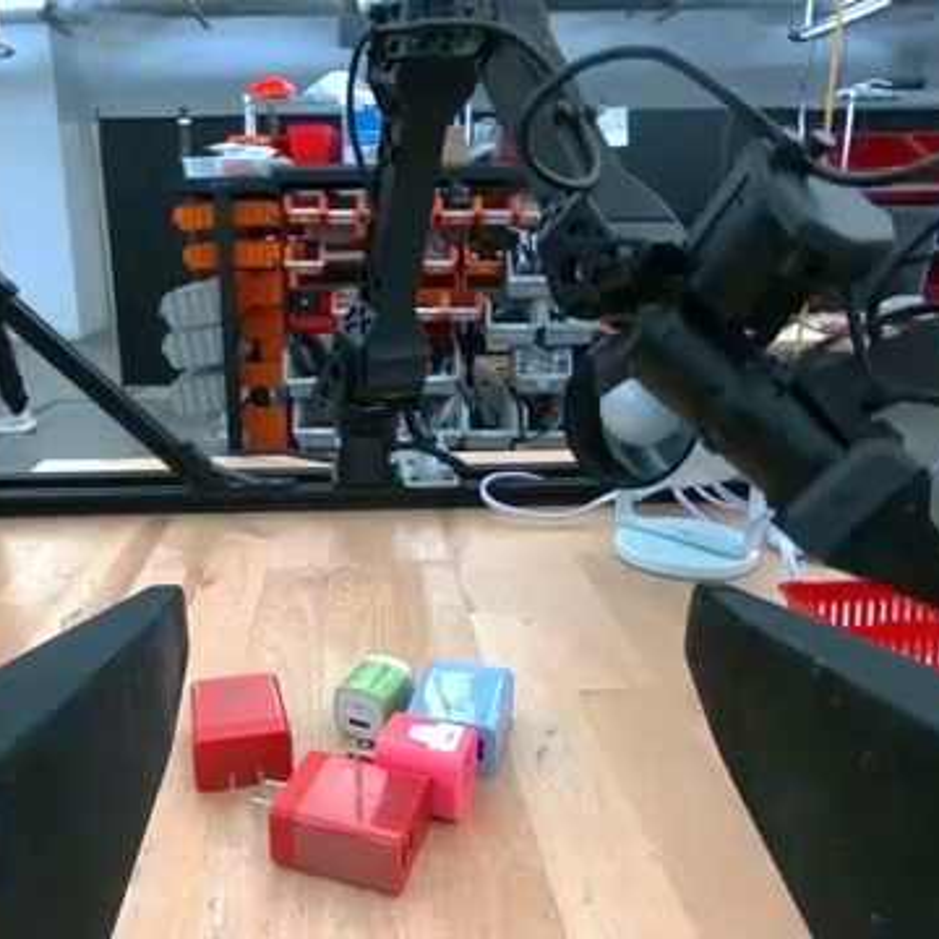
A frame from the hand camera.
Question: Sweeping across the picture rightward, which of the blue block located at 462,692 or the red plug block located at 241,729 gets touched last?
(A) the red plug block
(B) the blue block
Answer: B

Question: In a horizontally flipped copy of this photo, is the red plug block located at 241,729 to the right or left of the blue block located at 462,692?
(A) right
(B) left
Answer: A

